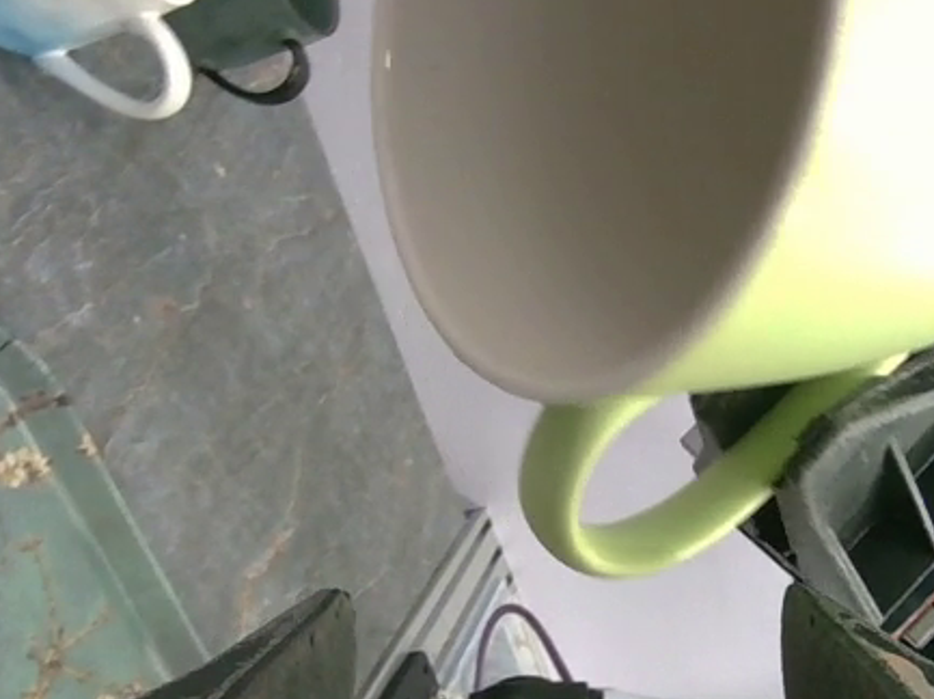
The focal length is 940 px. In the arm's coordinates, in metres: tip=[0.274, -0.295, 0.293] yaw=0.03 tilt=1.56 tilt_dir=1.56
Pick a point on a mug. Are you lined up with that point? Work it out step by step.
Mug: pixel (620, 98)
Spot straight below the gripper: (563, 600)
Offset right in the picture ≈ -0.055 m (measured in the arm's xy plane; from this camera angle, the point appears right of the landing spot)
Offset up in the picture ≈ 0.041 m
Picture right, in the arm's axes = (cos(yaw), sin(yaw)) = (cos(0.03), sin(0.03)) = (1.000, 0.030)
Picture up, in the arm's axes = (-sin(yaw), cos(yaw)) = (-0.030, 1.000)
Move = offset right · picture right + offset up · picture up = -0.055 · (1.000, 0.030) + 0.041 · (-0.030, 1.000) = (-0.056, 0.039) m
Goal = tip + move = (0.274, -0.295) + (-0.056, 0.039) = (0.218, -0.256) m
Length of the move = √((-0.056)² + 0.039²) = 0.068 m
Lined up (within 0.02 m)? 0.068 ≥ 0.02, so no
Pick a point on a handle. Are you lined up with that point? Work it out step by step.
Handle: pixel (145, 26)
Spot straight below the gripper: (563, 600)
Offset right in the picture ≈ -0.001 m
Offset up in the picture ≈ 0.338 m
Picture right, in the arm's axes = (cos(yaw), sin(yaw)) = (cos(0.03), sin(0.03)) = (1.000, 0.030)
Picture up, in the arm's axes = (-sin(yaw), cos(yaw)) = (-0.030, 1.000)
Move = offset right · picture right + offset up · picture up = -0.001 · (1.000, 0.030) + 0.338 · (-0.030, 1.000) = (-0.011, 0.338) m
Goal = tip + move = (0.274, -0.295) + (-0.011, 0.338) = (0.263, 0.043) m
Length of the move = √((-0.011)² + 0.338²) = 0.338 m
Lined up (within 0.02 m)? 0.338 ≥ 0.02, so no
